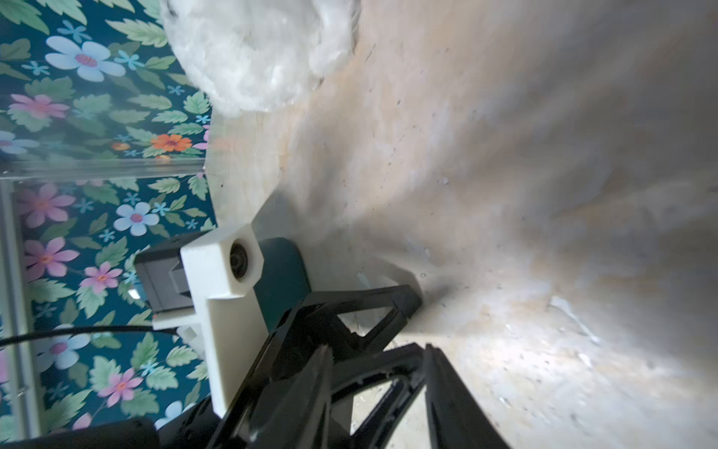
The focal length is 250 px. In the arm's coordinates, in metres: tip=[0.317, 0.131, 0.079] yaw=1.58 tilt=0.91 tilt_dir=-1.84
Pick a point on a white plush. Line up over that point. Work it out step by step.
White plush: pixel (258, 52)
Where the gripper would land: (471, 296)
Offset right in the picture ≈ -0.123 m
Offset up in the picture ≈ 0.130 m
Picture right, in the arm's axes = (cos(yaw), sin(yaw)) = (cos(1.58), sin(1.58)) = (-0.009, 1.000)
Picture up, in the arm's axes = (-sin(yaw), cos(yaw)) = (-1.000, -0.009)
Move = offset right * picture right + offset up * picture up = -0.123 * (-0.009, 1.000) + 0.130 * (-1.000, -0.009) = (-0.129, -0.124) m
Target = tip + move = (0.317, 0.131) + (-0.129, -0.124) = (0.188, 0.007) m
Length of the move = sqrt((-0.129)^2 + (-0.124)^2) = 0.179 m
Lined up before moving (within 0.02 m)? 0.179 >= 0.02, so no
